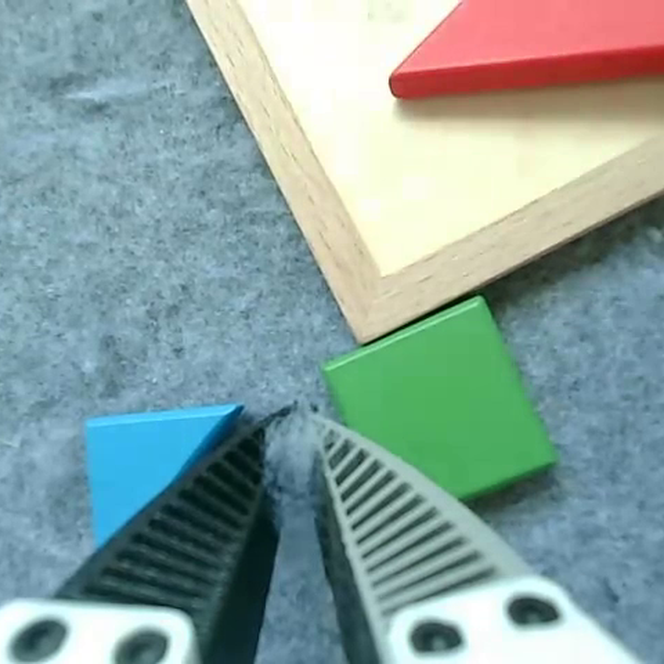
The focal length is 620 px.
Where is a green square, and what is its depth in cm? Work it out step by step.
Location: (433, 390)
Opposite edges: (402, 331), (474, 494)
Size in pixels = √((474 − 402)² + (494 − 331)²) = 178 px
Real size ≈ 3.4 cm
Distance = focal length × real size ÷ size in pixels = 620 × 3.4 ÷ 178 = 11.8 cm
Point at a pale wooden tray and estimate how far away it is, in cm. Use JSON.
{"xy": [421, 199], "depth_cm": 12.7}
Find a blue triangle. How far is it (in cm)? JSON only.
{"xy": [137, 453], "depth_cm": 13.0}
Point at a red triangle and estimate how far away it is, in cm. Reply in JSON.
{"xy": [494, 44], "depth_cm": 12.2}
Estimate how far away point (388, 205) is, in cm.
12.7
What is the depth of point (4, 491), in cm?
14.5
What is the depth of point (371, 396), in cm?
12.2
